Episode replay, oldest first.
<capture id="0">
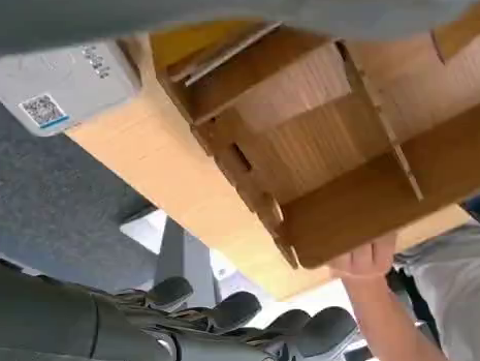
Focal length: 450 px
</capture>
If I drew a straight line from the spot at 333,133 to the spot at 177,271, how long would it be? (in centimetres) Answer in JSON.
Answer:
{"answer_cm": 113.1}
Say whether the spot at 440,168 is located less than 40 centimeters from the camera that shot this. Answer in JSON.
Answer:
{"answer": true}
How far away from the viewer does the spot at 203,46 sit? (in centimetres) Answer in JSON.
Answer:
{"answer_cm": 25.4}
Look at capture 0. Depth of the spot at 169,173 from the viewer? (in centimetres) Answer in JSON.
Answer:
{"answer_cm": 41.8}
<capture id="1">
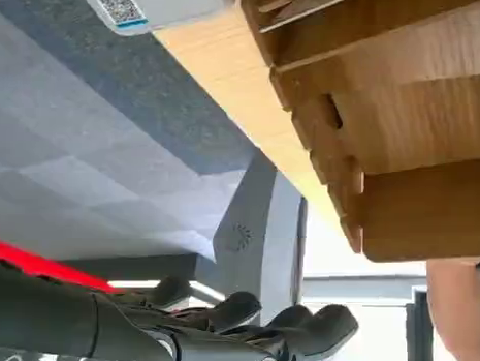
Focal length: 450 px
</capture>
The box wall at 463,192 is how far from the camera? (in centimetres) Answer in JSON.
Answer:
{"answer_cm": 26.3}
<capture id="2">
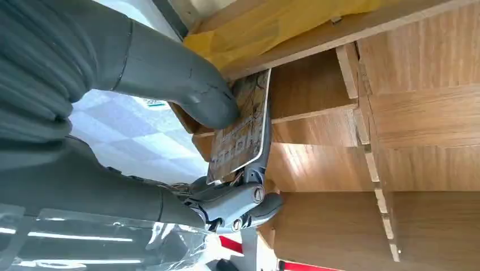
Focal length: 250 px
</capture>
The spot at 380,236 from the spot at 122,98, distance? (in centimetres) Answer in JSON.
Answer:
{"answer_cm": 173.9}
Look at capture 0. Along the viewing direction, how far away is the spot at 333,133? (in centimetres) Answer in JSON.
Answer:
{"answer_cm": 32.4}
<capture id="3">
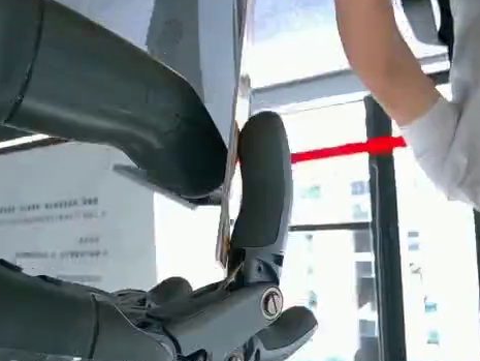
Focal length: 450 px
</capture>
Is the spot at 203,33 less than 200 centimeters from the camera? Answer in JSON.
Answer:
{"answer": true}
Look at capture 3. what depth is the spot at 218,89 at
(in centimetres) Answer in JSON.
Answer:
{"answer_cm": 122.5}
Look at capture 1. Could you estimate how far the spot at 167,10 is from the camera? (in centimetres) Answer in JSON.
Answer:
{"answer_cm": 26.3}
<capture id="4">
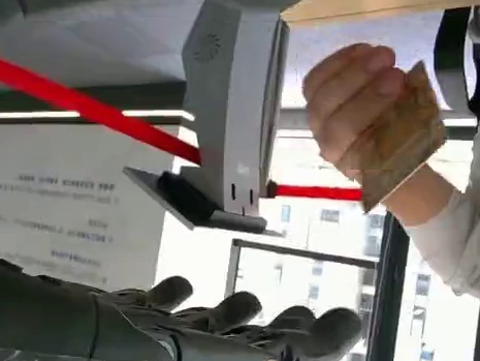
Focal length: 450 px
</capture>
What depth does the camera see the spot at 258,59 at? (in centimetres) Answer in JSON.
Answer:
{"answer_cm": 130.1}
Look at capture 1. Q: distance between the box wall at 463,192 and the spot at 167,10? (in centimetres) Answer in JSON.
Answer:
{"answer_cm": 20.2}
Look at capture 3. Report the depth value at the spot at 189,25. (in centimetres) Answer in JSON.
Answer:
{"answer_cm": 122.6}
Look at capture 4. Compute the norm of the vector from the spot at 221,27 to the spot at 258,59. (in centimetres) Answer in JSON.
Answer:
{"answer_cm": 13.7}
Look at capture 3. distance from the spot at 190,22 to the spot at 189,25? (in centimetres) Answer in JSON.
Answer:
{"answer_cm": 0.6}
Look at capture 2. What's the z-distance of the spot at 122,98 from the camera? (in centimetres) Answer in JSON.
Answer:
{"answer_cm": 164.0}
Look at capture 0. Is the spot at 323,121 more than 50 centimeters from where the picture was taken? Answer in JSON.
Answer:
{"answer": false}
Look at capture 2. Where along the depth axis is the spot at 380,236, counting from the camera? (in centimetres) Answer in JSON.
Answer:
{"answer_cm": 19.8}
